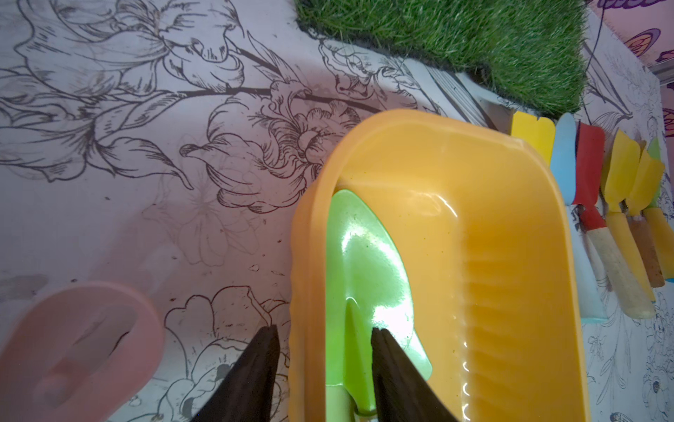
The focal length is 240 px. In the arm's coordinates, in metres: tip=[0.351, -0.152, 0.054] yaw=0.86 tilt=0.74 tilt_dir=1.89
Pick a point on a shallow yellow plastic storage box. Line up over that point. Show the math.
Shallow yellow plastic storage box: pixel (457, 186)
Where the gripper would land: (295, 313)
Gap right in the picture ≈ 0.102 m
Gap up in the picture ≈ 0.070 m
Picture right, in the arm's axes = (cos(yaw), sin(yaw)) = (cos(0.86), sin(0.86)) = (0.652, 0.758)
Picture up, in the arm's axes = (-sin(yaw), cos(yaw)) = (-0.758, 0.652)
Move = gap right × picture right + gap up × picture up = 0.102 × (0.652, 0.758) + 0.070 × (-0.758, 0.652) = (0.013, 0.123) m
New position = tip + move = (0.351, -0.152) + (0.013, 0.123) = (0.364, -0.029) m
Distance to move = √(0.013² + 0.123²) = 0.124 m
Lined up already (within 0.02 m)? 0.124 ≥ 0.02, so no
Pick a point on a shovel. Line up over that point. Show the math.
Shovel: pixel (588, 166)
Where the gripper would land: (295, 313)
Gap right in the picture ≈ 0.344 m
Gap up in the picture ≈ 0.118 m
Picture right, in the arm's axes = (cos(yaw), sin(yaw)) = (cos(0.86), sin(0.86)) = (0.652, 0.758)
Picture up, in the arm's axes = (-sin(yaw), cos(yaw)) = (-0.758, 0.652)
Move = gap right × picture right + gap up × picture up = 0.344 × (0.652, 0.758) + 0.118 × (-0.758, 0.652) = (0.135, 0.338) m
New position = tip + move = (0.351, -0.152) + (0.135, 0.338) = (0.486, 0.186) m
Distance to move = √(0.135² + 0.338²) = 0.364 m
Lined up already (within 0.02 m)? 0.364 ≥ 0.02, so no
